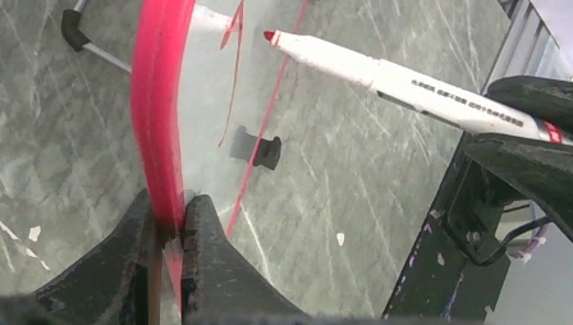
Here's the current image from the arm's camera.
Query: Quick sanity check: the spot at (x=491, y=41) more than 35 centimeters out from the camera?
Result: Yes
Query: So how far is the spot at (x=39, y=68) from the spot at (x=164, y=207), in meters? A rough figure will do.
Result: I'd say 0.23 meters.
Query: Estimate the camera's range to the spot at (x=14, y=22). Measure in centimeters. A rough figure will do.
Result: Roughly 30 centimeters from the viewpoint.
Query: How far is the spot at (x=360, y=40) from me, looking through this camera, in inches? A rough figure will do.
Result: I'd estimate 20 inches.
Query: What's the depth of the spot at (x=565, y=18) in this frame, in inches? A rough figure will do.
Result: About 30 inches from the camera.
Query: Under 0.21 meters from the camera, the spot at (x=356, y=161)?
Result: No
